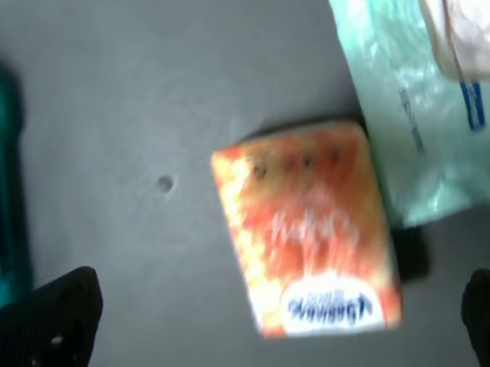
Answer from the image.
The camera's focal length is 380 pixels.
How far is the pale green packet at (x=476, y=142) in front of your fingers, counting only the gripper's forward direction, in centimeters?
4.5 centimeters.
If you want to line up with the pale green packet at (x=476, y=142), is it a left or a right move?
Right.
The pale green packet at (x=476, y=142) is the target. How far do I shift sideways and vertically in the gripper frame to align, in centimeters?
Right by 6.6 centimeters; up by 2.1 centimeters.
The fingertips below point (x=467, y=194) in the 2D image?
Yes.
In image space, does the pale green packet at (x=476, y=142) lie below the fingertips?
No.
